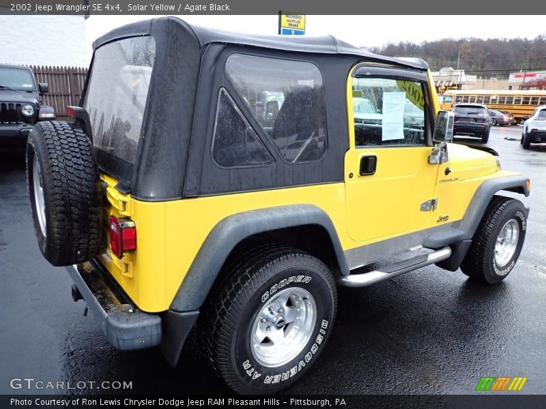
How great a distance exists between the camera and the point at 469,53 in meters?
67.2

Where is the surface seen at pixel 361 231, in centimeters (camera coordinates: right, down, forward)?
(61, 19, 288)

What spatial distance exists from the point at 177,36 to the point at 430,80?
2.19 meters

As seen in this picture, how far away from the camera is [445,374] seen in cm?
280

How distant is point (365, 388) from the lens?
265 centimetres

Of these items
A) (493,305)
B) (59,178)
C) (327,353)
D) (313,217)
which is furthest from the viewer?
(493,305)

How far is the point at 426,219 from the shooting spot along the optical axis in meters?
3.39

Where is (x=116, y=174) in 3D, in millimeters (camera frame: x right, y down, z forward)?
(-878, -170, 2346)

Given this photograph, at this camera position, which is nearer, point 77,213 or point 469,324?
point 77,213

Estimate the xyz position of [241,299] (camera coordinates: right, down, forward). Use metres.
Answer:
(-0.17, 0.51, 2.24)

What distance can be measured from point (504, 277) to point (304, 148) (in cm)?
287

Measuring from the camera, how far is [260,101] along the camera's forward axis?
7.66 feet

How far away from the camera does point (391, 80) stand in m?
2.99

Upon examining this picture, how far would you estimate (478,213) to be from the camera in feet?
12.0

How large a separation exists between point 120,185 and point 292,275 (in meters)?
1.06

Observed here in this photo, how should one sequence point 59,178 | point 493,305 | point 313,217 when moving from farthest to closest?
point 493,305 → point 313,217 → point 59,178

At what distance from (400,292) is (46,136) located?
321 centimetres

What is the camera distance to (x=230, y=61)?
2170mm

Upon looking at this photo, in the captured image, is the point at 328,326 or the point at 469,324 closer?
the point at 328,326

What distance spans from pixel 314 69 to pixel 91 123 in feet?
5.21

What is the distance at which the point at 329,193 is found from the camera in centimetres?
262

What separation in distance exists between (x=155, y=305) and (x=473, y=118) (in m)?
18.7

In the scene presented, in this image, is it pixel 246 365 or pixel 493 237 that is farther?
pixel 493 237
